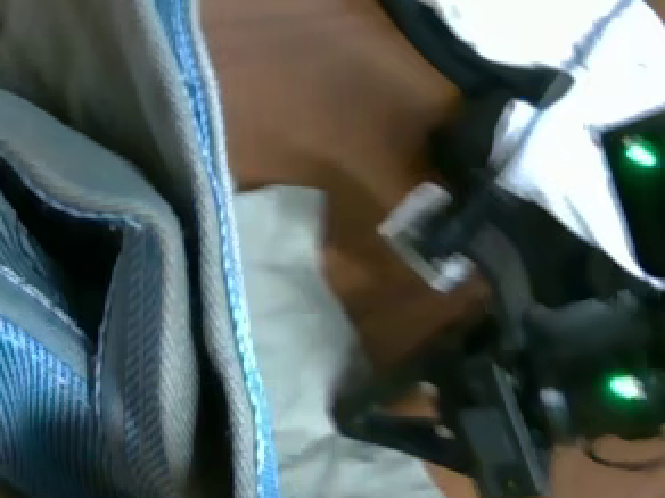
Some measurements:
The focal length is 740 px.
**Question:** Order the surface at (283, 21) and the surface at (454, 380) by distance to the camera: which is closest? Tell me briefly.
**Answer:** The closer one is the surface at (454, 380).

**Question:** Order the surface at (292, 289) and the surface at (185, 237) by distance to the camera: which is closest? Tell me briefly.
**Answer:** The closer one is the surface at (185, 237).

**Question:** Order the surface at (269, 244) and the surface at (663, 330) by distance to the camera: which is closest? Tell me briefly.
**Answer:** The closer one is the surface at (663, 330).

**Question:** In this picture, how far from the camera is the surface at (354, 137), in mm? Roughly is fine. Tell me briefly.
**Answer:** 488 mm, roughly.

